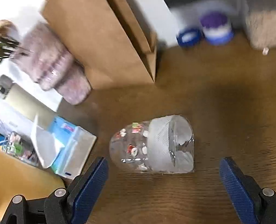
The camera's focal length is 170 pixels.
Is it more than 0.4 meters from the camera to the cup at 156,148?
no

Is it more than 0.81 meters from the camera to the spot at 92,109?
no

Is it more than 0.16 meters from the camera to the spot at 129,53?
yes

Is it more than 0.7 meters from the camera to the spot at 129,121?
no

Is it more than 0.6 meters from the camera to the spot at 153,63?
no

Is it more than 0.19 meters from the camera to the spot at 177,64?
yes

